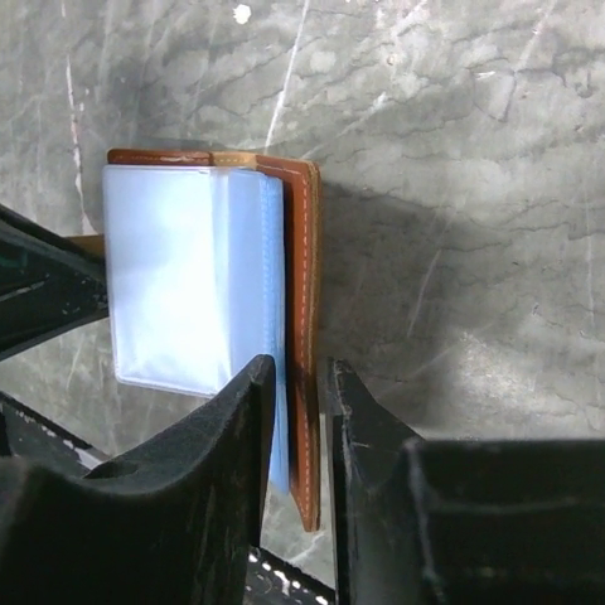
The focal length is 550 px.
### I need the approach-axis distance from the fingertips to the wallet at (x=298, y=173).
3.7 centimeters

